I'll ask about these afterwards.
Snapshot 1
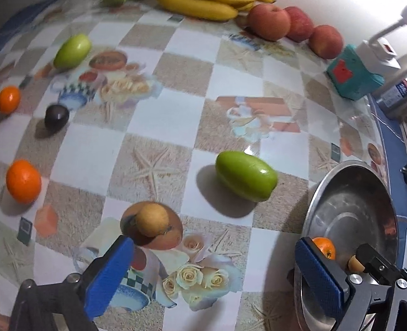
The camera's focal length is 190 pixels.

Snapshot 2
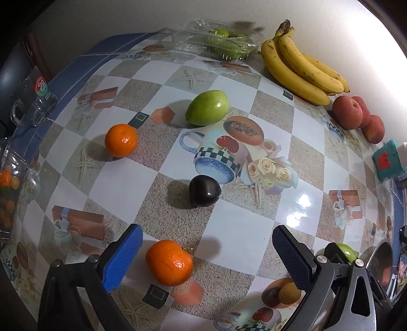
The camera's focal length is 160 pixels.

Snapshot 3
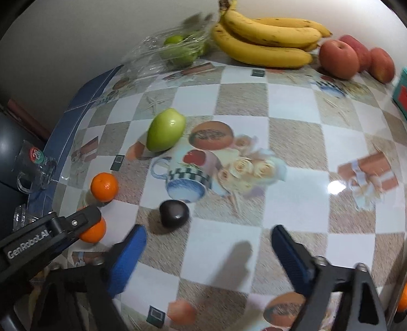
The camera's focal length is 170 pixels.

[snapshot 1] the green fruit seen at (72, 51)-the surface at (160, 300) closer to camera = surface at (160, 300)
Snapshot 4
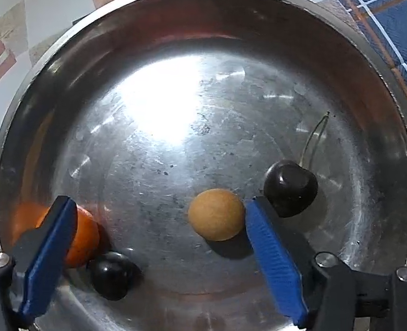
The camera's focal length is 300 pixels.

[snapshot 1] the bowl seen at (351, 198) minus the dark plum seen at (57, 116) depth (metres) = 0.06
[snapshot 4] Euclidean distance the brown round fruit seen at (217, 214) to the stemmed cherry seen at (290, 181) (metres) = 0.04
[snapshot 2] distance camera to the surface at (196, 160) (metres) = 0.17
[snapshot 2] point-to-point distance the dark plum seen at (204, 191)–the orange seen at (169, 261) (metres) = 0.07
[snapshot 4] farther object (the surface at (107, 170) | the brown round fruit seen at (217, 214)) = surface at (107, 170)
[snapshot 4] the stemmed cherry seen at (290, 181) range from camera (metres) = 0.14
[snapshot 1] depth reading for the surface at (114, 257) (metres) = 0.08
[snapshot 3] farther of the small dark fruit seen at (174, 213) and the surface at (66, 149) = surface at (66, 149)
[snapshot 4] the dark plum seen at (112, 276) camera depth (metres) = 0.14
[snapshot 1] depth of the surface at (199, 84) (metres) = 0.21
